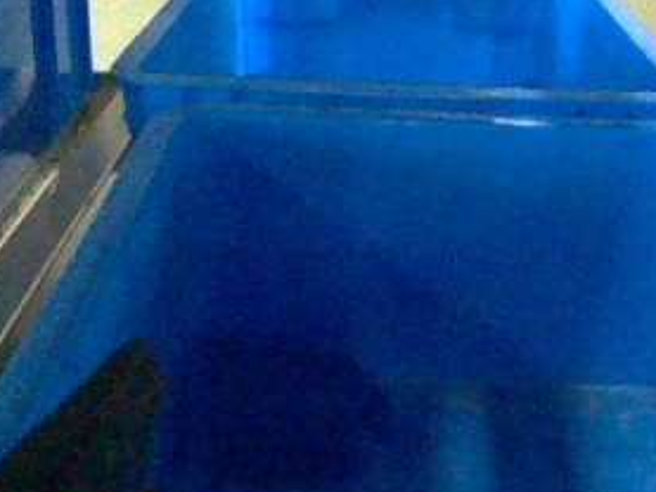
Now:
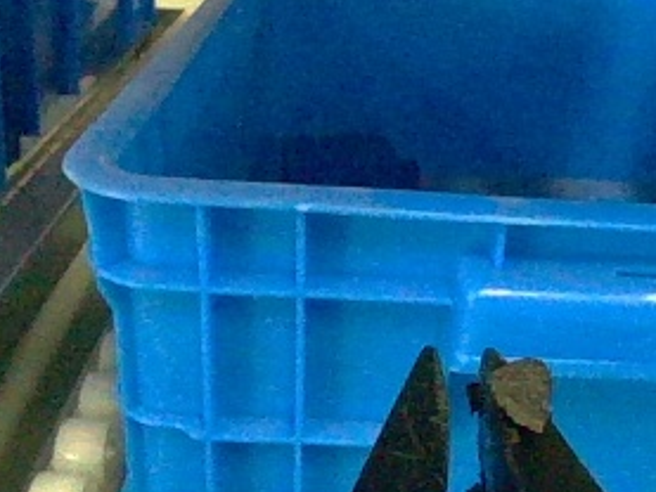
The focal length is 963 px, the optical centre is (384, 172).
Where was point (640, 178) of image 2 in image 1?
out of view
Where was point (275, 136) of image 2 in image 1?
[204, 341]
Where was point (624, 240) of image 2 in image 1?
out of view
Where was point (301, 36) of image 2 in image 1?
[236, 214]
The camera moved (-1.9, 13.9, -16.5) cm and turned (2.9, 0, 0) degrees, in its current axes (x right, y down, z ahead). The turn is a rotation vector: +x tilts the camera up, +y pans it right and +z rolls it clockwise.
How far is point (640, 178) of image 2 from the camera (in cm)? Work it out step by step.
In image 1: out of view, so can't triangulate
Estimated depth ≈ 67.7 cm
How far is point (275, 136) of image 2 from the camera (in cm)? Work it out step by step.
In image 1: (204, 341)
Lens distortion: small
Corrected for the turn = (204, 341) rotated by (-2.9, 0, 0) degrees = (202, 392)
Parallax in y = 392 − 136 = 256 px
Pixels from centre = 392 − 172 = 220 px
Depth = (focal length × move down − pixels from centre × move ahead) ÷ parallax = (963 × 13.9 − 220 × (-16.5)) ÷ 256 = (13385.7 − (-3630)) ÷ 256 = 17015.7 ÷ 256 = 66.5 cm
